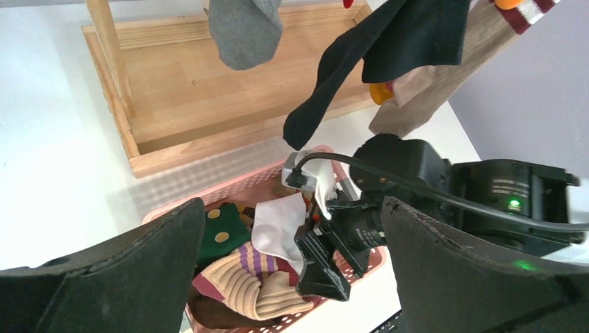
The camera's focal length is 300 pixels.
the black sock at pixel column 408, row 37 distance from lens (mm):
220
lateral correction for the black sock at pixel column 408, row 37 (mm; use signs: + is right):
85
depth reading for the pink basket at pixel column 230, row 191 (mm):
454
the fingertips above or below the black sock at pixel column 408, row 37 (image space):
below
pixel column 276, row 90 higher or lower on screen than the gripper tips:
higher
